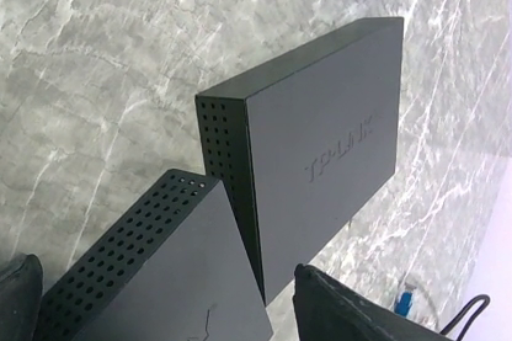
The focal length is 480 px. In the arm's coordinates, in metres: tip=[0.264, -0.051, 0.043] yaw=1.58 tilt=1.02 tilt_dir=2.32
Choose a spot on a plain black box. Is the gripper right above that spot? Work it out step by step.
Plain black box: pixel (153, 331)
Going straight down, the gripper lands at: (146, 265)
Offset right in the picture ≈ 0.003 m
Offset up in the picture ≈ -0.025 m
Picture right, in the arm's axes = (cos(yaw), sin(yaw)) = (cos(1.58), sin(1.58)) = (-0.009, 1.000)
Picture up, in the arm's axes = (-sin(yaw), cos(yaw)) = (-1.000, -0.009)
Move = offset right × picture right + offset up × picture up = 0.003 × (-0.009, 1.000) + (-0.025) × (-1.000, -0.009) = (0.025, 0.003) m
New position = tip + move = (0.264, -0.051) + (0.025, 0.003) = (0.289, -0.048) m
Distance to move = √(0.025² + 0.003²) = 0.025 m
Lined up (within 0.02 m)? 0.025 ≥ 0.02, so no
